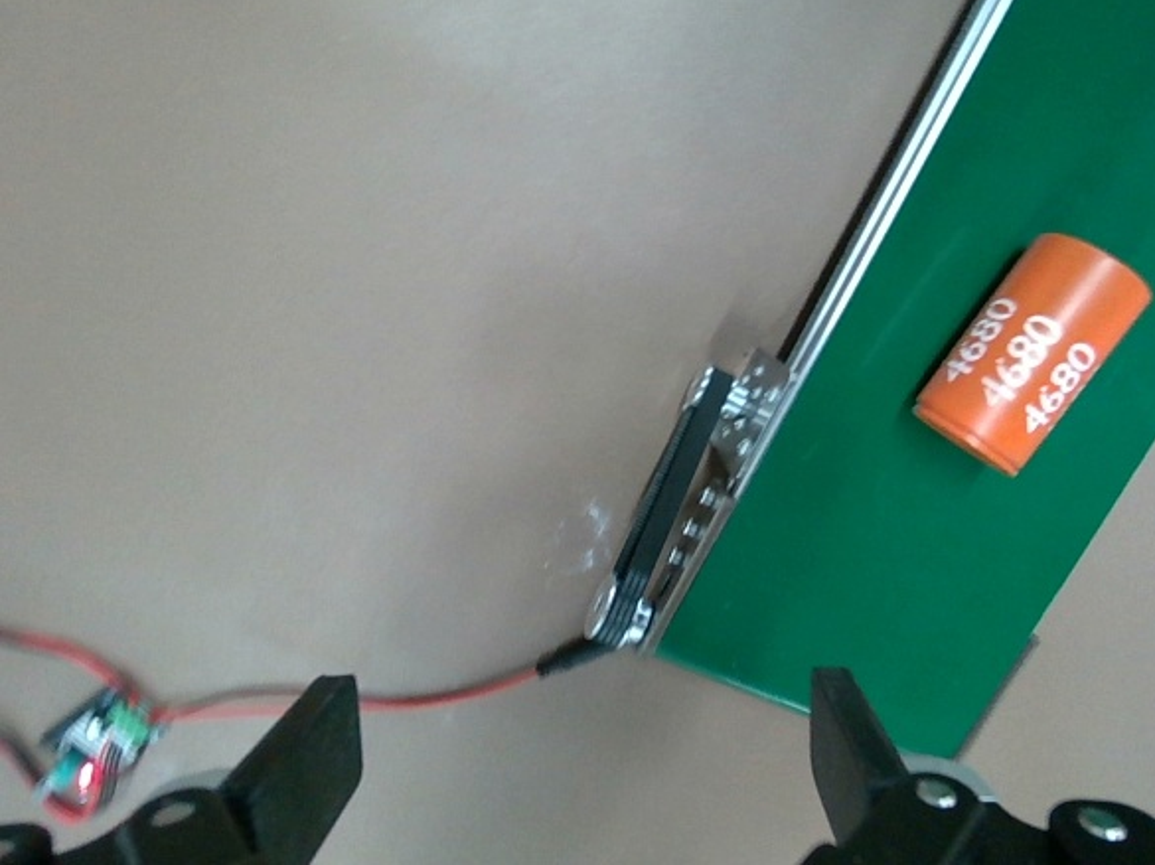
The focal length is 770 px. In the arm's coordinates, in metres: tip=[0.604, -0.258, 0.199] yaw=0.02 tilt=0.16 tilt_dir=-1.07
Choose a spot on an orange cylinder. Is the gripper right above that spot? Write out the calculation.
Orange cylinder: at (1069, 301)
Going straight down, the gripper lands at: (583, 432)
Gap right in the image ≈ 0.178 m
Gap up in the image ≈ 0.066 m
Image right, in the arm's axes = (cos(yaw), sin(yaw)) = (cos(0.02), sin(0.02)) = (1.000, 0.020)
Image up, in the arm's axes = (-sin(yaw), cos(yaw)) = (-0.020, 1.000)
Move = gap right × image right + gap up × image up = 0.178 × (1.000, 0.020) + 0.066 × (-0.020, 1.000) = (0.177, 0.070) m
Goal = tip + move = (0.604, -0.258) + (0.177, 0.070) = (0.781, -0.188) m
Length of the move = √(0.177² + 0.070²) = 0.190 m
Lined up (within 0.02 m)? 0.190 ≥ 0.02, so no
